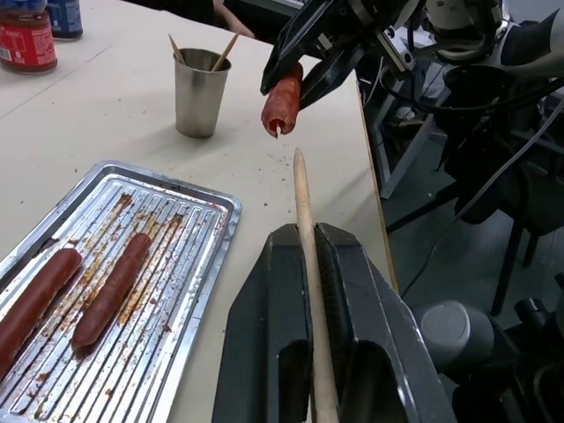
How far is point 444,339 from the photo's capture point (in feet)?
1.378

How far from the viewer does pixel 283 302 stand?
0.064 metres

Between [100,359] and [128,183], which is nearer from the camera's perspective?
[100,359]

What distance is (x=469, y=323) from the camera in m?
0.409

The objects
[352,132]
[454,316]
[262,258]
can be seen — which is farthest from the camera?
[352,132]

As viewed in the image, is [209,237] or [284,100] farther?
[209,237]

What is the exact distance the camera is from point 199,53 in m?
0.408

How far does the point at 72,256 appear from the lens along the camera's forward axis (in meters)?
0.258

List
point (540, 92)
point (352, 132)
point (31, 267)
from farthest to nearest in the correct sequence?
point (352, 132) > point (540, 92) > point (31, 267)

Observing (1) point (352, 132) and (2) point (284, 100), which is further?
(1) point (352, 132)

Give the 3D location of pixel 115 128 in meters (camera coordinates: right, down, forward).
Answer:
(-0.193, -0.100, 0.412)

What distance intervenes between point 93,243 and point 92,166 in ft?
0.328

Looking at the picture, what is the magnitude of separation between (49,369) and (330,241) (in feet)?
0.725

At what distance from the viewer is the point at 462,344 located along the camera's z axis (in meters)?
0.402

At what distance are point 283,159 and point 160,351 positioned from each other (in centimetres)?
27.8

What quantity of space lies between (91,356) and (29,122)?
29.1 cm

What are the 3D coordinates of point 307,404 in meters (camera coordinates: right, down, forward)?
(0.006, 0.036, 0.065)

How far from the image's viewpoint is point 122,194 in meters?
0.327

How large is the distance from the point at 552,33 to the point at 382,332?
0.365 metres

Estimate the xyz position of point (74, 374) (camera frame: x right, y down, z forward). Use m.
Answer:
(-0.126, 0.100, 0.214)

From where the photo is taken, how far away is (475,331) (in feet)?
1.332

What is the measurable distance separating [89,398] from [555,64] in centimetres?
44.3

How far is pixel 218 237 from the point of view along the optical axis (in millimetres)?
314
